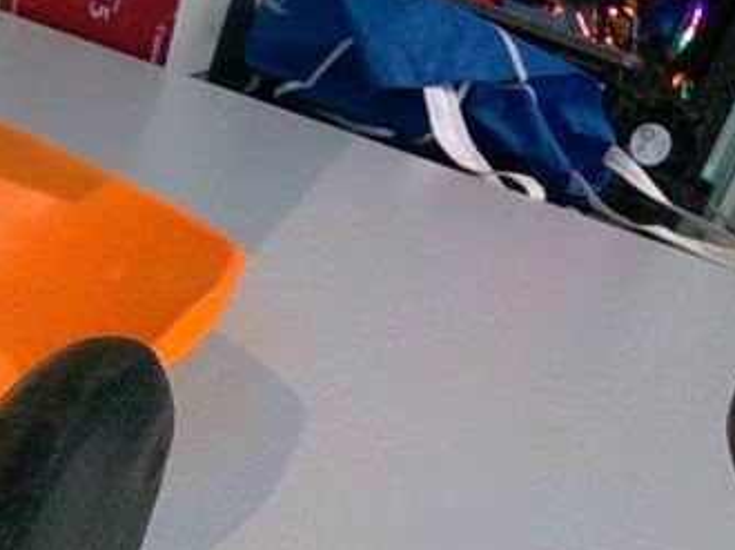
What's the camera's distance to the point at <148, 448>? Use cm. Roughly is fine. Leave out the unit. 9
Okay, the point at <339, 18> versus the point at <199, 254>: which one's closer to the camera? point at <199, 254>
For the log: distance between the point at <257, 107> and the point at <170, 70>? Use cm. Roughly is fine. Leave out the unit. 9
